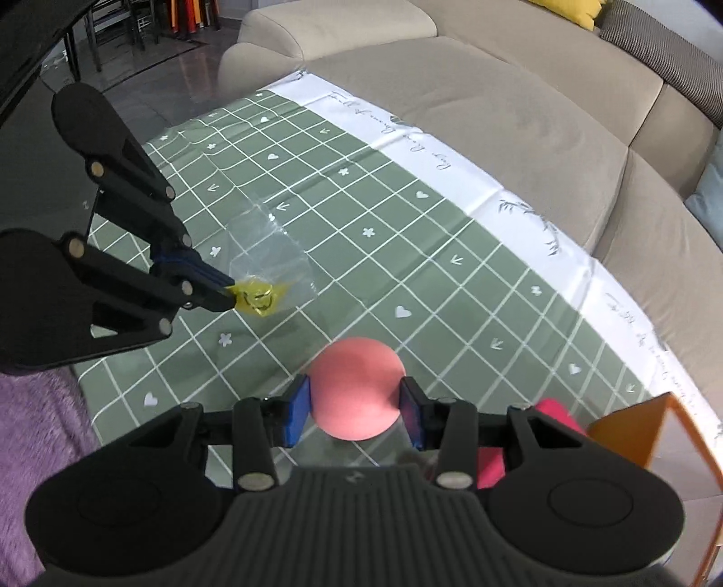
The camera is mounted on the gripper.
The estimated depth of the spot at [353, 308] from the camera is 32.9cm.
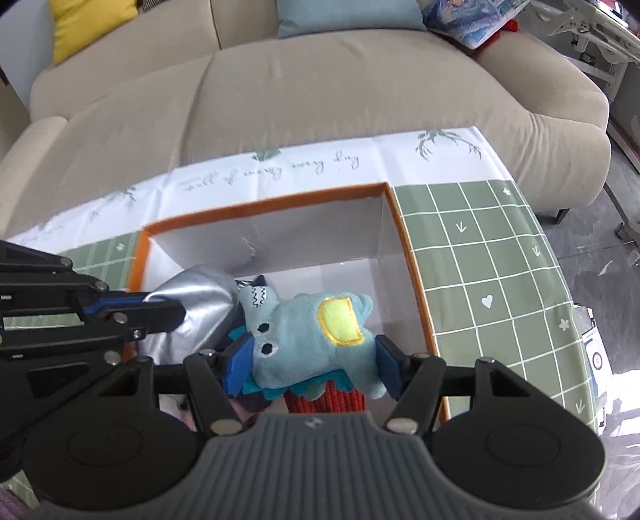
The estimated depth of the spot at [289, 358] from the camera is 12.9cm.
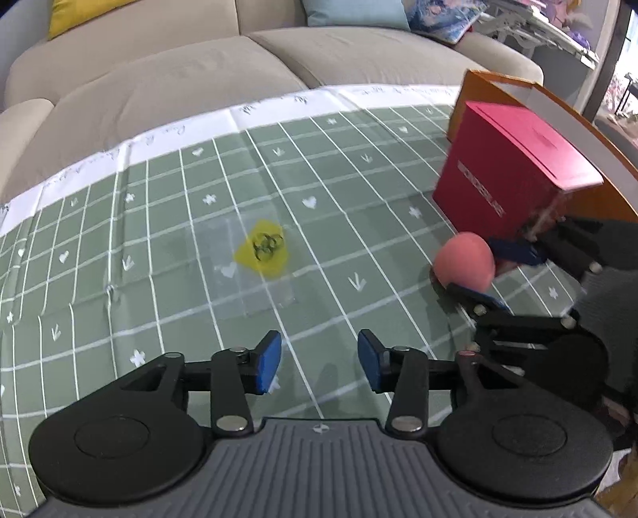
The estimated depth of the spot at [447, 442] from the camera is 5.1cm.
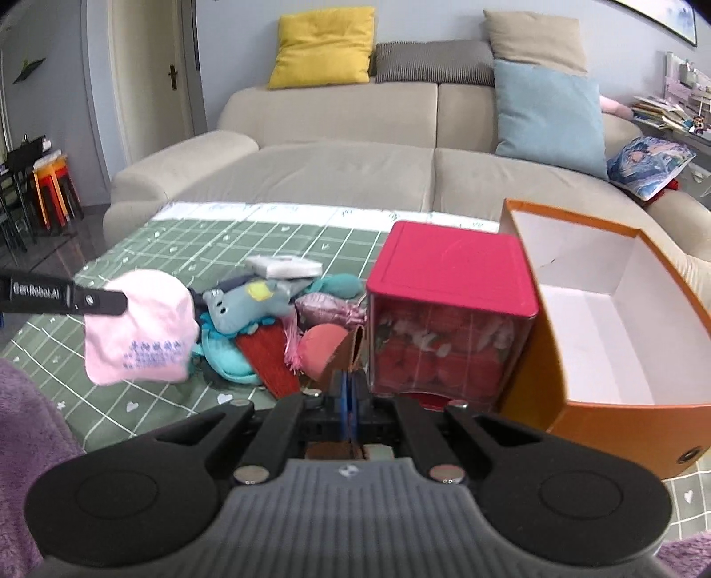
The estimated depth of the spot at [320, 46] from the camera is 108.3cm.
